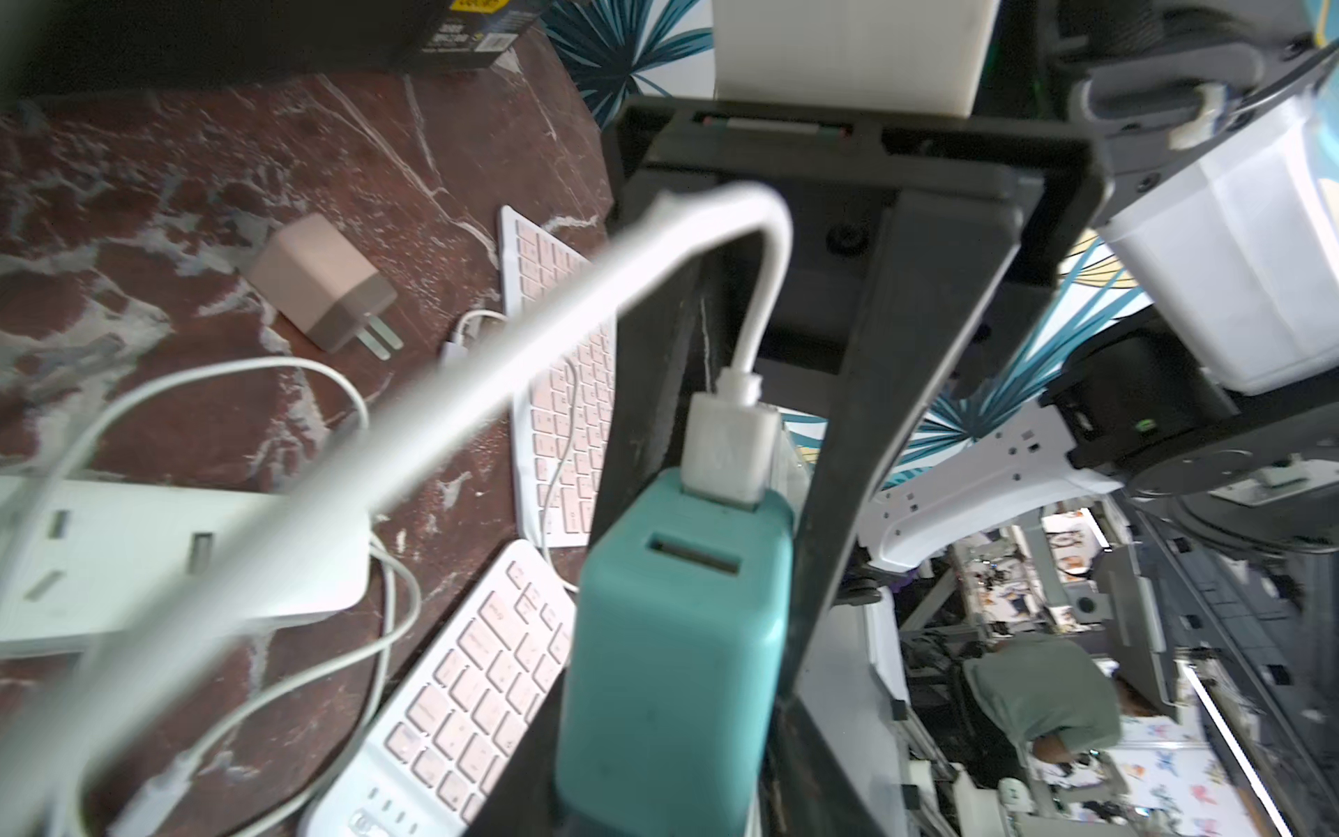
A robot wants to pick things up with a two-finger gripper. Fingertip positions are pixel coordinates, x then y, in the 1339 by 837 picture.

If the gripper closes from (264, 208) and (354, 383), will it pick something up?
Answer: Yes

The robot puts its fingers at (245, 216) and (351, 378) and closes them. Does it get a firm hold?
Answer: Yes

